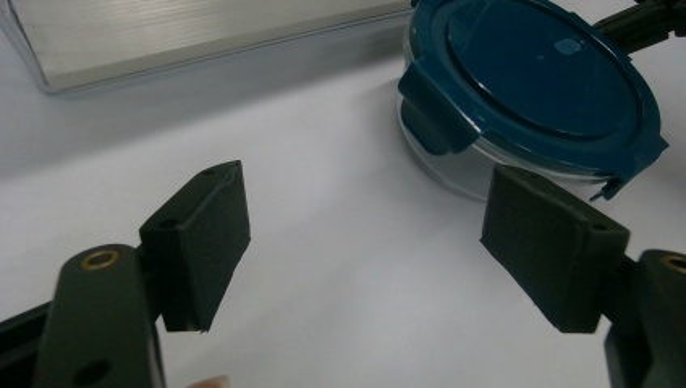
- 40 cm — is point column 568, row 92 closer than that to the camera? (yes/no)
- yes
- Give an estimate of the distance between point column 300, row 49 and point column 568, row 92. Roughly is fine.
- 18 cm
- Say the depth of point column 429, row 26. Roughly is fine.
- 18 cm
